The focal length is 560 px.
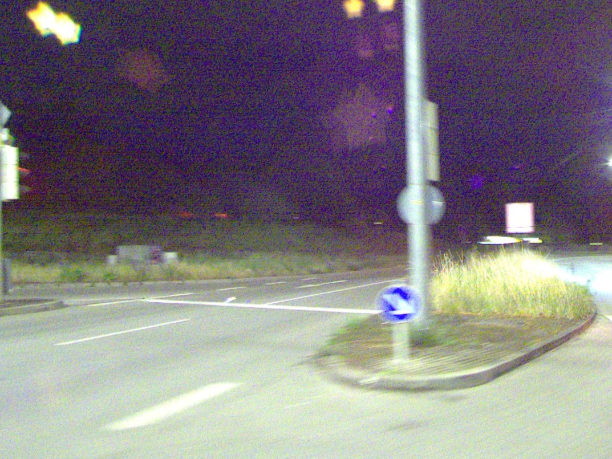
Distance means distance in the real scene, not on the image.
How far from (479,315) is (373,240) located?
37.8 meters

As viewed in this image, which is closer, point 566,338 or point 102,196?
point 566,338

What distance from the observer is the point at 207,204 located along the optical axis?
3526 cm

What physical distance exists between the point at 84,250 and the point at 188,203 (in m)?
7.97

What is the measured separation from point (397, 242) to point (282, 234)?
1868 cm

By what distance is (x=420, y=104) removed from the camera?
6.74 m

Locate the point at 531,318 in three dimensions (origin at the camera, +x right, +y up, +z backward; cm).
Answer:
(398, -151, -951)

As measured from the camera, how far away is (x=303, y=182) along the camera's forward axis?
4874 cm

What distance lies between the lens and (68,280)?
65.0 feet

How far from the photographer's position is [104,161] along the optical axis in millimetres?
33987

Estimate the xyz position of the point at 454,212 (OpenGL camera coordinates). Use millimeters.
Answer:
(18521, 2018, -68117)

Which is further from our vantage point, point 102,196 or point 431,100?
point 102,196

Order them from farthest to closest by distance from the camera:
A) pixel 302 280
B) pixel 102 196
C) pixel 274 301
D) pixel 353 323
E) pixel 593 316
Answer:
pixel 102 196 → pixel 302 280 → pixel 274 301 → pixel 593 316 → pixel 353 323

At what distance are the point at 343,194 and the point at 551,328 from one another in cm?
4006

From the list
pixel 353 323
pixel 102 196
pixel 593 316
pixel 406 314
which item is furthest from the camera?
pixel 102 196

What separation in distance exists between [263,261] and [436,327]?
17475 mm

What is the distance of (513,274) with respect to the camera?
462 inches

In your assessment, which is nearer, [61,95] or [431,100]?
[431,100]

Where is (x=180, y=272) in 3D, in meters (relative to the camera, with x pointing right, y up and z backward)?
(-4.61, -1.54, -21.77)

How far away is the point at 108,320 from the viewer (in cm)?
1047

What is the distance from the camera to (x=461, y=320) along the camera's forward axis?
360 inches

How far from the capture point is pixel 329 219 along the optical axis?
47933 mm

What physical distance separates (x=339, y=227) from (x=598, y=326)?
1458 inches
